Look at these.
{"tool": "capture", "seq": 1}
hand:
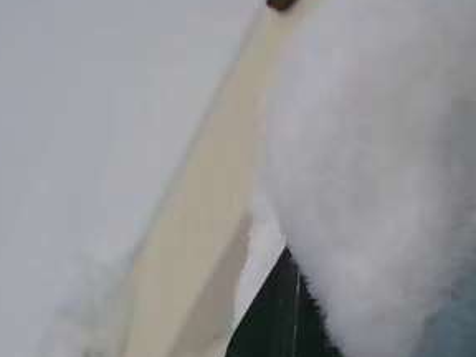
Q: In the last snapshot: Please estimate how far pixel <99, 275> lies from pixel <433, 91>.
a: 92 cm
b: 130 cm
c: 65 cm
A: c
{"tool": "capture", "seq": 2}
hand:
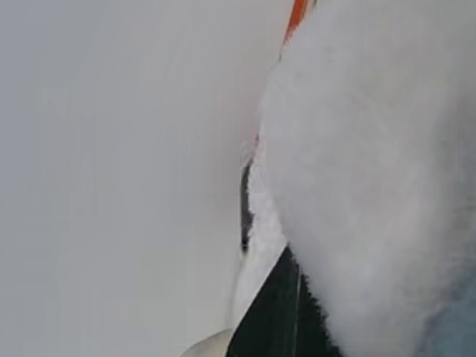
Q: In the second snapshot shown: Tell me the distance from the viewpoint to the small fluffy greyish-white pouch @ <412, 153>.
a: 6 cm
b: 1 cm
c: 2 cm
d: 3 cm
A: a
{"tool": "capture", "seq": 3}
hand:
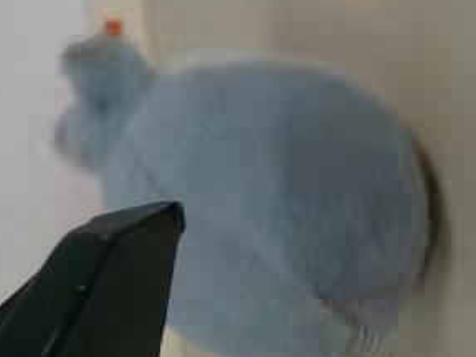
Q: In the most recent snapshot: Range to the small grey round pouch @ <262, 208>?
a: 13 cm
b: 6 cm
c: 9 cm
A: a
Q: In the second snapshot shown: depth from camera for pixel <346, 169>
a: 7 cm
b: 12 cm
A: a
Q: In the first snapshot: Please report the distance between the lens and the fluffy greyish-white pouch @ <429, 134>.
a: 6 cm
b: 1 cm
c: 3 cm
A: a
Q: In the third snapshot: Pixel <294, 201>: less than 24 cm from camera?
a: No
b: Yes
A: b
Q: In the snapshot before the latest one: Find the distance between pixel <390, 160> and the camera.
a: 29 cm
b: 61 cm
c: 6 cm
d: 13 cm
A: c
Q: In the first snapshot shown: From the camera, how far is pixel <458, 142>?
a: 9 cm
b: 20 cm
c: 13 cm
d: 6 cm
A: d
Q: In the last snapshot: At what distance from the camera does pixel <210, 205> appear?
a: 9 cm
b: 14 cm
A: b
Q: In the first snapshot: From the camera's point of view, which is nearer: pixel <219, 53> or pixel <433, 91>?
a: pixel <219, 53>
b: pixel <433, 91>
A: b
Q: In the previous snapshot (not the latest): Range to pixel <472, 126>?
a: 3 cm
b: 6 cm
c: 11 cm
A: b
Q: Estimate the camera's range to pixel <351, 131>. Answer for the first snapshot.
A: 6 cm
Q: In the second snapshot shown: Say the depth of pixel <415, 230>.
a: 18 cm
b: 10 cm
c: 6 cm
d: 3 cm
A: c
